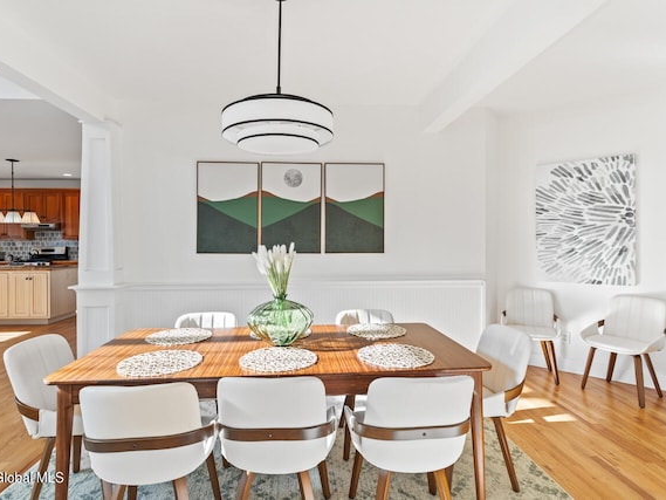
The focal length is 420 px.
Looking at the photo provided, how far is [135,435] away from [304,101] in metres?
1.53

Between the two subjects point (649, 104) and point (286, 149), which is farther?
point (649, 104)

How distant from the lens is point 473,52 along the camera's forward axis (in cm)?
279

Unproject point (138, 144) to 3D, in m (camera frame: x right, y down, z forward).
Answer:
(-1.86, -1.01, 3.93)

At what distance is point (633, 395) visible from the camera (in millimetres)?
3504

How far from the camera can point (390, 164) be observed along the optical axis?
165 inches

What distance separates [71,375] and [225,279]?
2.33m

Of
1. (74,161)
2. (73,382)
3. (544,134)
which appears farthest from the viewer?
(74,161)

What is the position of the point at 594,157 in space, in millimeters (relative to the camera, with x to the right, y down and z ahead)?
(2461, -873, 4012)

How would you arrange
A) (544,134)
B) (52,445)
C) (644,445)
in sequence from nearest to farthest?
(52,445) < (644,445) < (544,134)

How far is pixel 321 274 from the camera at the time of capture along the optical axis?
13.6 ft

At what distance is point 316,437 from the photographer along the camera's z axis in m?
1.62

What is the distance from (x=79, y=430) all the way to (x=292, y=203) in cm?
267

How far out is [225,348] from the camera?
2.23 meters

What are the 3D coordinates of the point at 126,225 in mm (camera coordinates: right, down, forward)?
(-1967, -234, 3917)

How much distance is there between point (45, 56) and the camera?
2.69m

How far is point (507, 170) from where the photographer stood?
4456mm

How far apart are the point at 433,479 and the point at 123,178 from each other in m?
3.58

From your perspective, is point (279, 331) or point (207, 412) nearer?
point (279, 331)

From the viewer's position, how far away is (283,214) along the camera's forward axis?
13.4 feet

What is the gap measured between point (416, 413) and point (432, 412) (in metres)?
0.06

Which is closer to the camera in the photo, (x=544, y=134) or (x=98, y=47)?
(x=98, y=47)

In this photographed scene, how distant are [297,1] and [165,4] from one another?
71 centimetres
